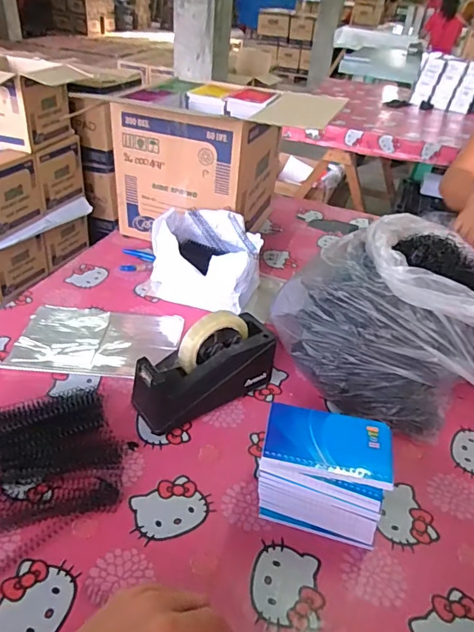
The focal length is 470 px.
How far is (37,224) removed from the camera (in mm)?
2271

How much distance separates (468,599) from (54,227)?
7.720 feet

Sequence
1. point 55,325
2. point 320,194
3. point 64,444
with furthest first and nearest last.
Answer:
1. point 320,194
2. point 55,325
3. point 64,444

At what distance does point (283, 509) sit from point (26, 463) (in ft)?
1.040

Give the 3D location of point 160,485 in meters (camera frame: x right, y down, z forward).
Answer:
(-0.094, 0.209, 0.582)

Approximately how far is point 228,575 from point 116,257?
70.2 centimetres

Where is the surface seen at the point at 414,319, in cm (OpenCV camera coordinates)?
(24.3, 0.5, 64.8)

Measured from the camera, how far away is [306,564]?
0.521 meters

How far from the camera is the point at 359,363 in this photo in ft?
2.180

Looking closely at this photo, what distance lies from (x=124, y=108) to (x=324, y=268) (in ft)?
1.779

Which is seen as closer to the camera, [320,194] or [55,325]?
[55,325]

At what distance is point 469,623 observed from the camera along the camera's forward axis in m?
0.487

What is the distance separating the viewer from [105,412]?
651 millimetres

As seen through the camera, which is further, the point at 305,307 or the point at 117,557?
the point at 305,307

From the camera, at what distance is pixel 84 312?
33.60 inches

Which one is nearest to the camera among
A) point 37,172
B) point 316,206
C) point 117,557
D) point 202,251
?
point 117,557

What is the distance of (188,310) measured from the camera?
35.52 inches

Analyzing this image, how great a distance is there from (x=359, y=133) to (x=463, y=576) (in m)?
1.972

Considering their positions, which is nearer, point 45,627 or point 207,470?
point 45,627

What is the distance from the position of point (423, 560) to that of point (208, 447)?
0.285 meters

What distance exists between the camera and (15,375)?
72.5 centimetres

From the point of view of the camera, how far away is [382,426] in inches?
21.30

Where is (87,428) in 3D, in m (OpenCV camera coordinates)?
(-0.197, 0.148, 0.621)
